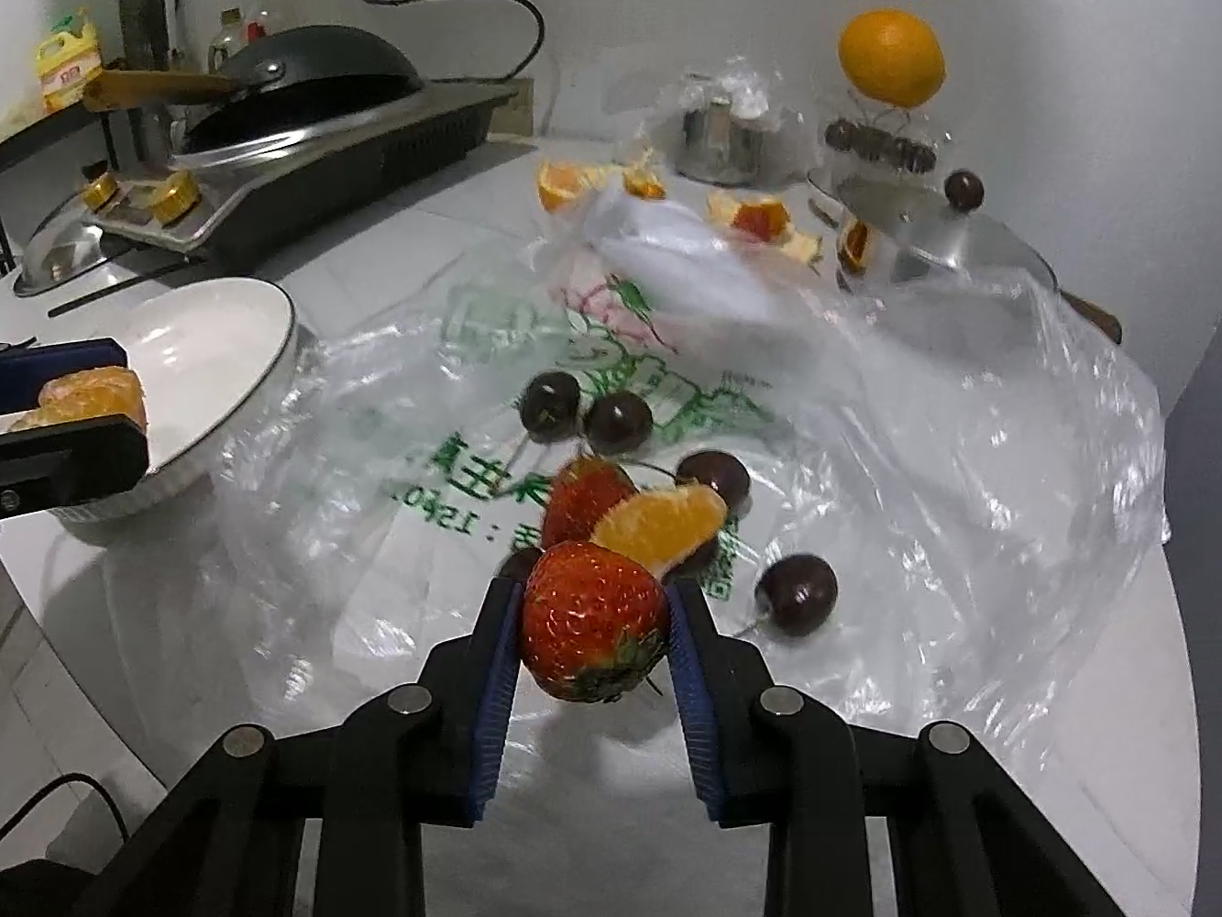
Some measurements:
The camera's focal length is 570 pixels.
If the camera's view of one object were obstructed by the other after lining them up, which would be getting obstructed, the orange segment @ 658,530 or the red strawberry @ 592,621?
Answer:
the orange segment
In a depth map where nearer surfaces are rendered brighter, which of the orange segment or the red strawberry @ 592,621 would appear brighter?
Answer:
the red strawberry
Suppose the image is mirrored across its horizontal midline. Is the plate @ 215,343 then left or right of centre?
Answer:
left
